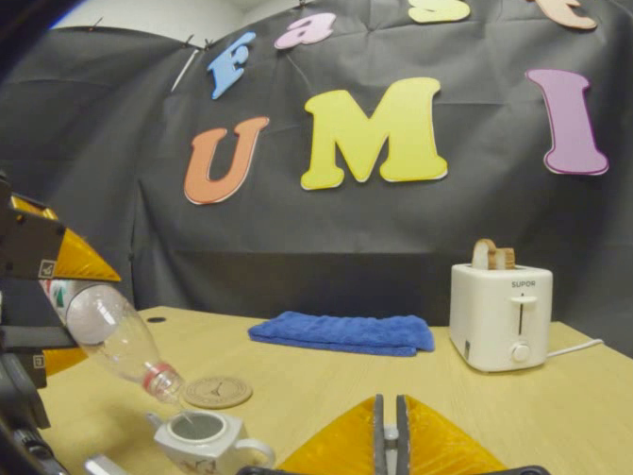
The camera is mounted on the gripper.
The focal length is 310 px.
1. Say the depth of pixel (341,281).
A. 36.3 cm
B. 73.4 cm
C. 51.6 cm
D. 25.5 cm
B. 73.4 cm
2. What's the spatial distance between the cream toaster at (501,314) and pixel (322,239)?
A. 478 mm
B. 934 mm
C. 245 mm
A. 478 mm
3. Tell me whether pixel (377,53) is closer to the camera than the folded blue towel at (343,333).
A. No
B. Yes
A. No
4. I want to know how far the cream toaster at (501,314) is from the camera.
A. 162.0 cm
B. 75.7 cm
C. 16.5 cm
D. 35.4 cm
D. 35.4 cm
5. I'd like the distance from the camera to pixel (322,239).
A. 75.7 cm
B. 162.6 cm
A. 75.7 cm
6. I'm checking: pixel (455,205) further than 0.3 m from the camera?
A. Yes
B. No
A. Yes
